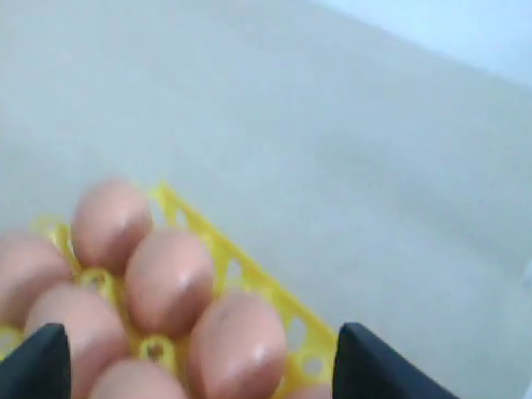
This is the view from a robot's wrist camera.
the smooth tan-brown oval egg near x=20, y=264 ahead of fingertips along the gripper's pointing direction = 12 cm.
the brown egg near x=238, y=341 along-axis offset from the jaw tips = 8 cm.
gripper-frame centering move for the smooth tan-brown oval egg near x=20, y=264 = Left: 8 cm, then down: 3 cm.
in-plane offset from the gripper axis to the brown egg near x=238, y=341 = Right: 1 cm, then down: 5 cm.
